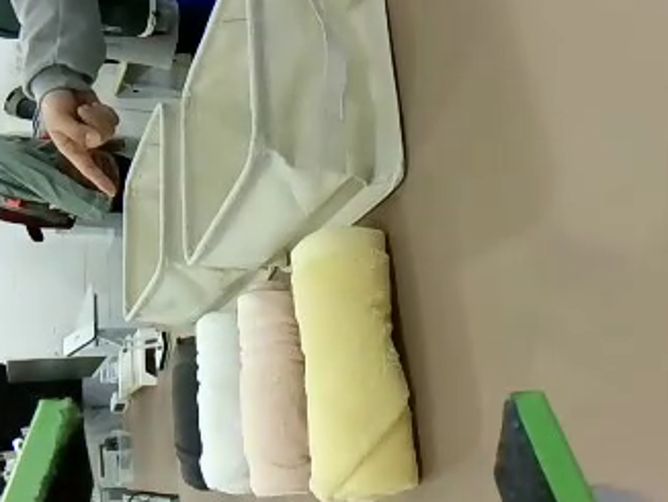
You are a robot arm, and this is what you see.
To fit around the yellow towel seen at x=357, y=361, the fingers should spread 79 millimetres.
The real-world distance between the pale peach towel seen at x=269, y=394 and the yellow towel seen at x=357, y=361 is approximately 179 millimetres.
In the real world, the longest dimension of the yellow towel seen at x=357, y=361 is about 210 millimetres.
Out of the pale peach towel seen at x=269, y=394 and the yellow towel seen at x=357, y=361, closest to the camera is the yellow towel.
